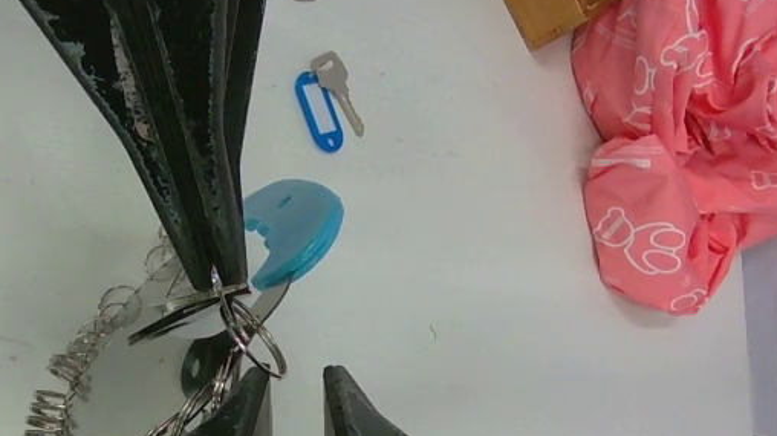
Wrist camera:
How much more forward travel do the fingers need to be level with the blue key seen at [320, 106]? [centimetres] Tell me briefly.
23.2 cm.

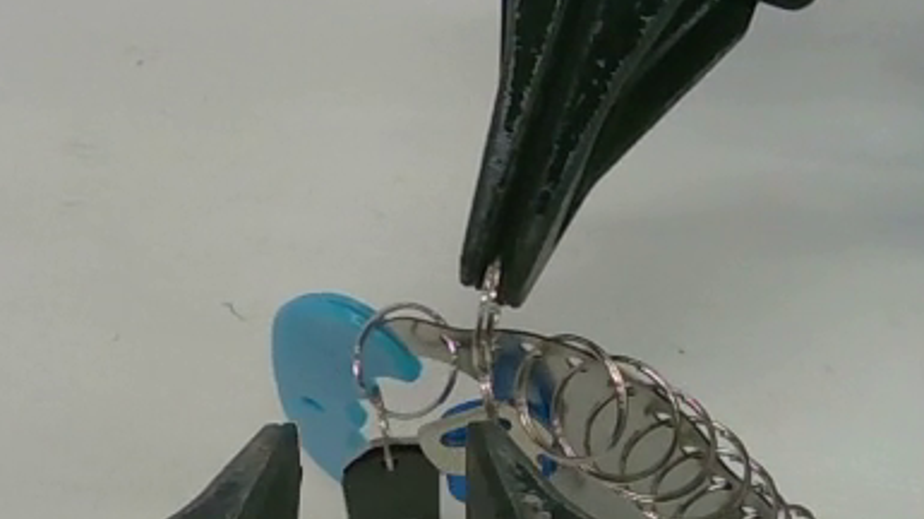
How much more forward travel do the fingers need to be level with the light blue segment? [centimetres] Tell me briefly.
4.2 cm.

